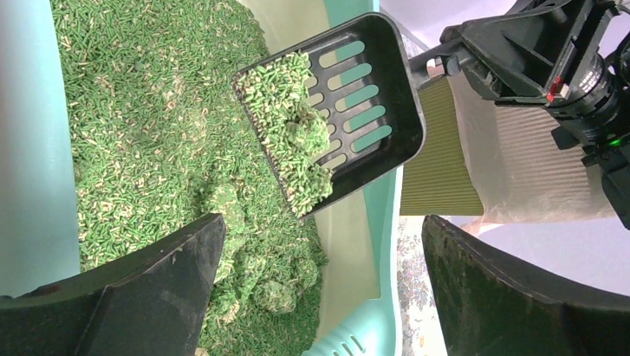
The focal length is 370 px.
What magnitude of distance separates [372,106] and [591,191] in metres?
0.316

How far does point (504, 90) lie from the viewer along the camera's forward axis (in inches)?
11.62

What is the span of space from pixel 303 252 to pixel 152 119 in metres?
0.196

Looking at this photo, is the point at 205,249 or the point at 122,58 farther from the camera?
the point at 122,58

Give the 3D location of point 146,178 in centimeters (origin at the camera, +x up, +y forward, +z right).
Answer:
(0.0, 29.8, -13.3)

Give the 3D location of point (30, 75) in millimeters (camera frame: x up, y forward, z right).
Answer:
(34, 124, -93)

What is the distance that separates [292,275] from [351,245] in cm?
7.1

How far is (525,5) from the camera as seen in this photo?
0.994 feet

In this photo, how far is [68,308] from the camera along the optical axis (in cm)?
6.2

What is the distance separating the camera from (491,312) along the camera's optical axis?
0.282 feet

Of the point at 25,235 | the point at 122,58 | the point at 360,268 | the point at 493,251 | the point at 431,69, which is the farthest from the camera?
the point at 360,268

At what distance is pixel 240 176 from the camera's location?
361 mm

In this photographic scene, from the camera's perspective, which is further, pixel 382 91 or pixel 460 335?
pixel 382 91

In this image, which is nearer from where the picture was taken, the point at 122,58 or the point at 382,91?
the point at 382,91

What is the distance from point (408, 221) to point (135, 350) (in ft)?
2.001

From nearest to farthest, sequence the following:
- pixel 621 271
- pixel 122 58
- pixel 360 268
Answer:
1. pixel 122 58
2. pixel 360 268
3. pixel 621 271

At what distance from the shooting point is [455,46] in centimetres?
25.8

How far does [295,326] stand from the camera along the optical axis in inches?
15.42

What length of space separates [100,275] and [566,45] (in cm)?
32.4

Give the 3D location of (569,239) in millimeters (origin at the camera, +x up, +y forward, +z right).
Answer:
(-124, 726, 513)

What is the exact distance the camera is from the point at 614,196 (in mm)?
332

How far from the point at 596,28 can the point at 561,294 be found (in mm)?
294

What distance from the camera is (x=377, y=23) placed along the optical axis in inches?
9.18
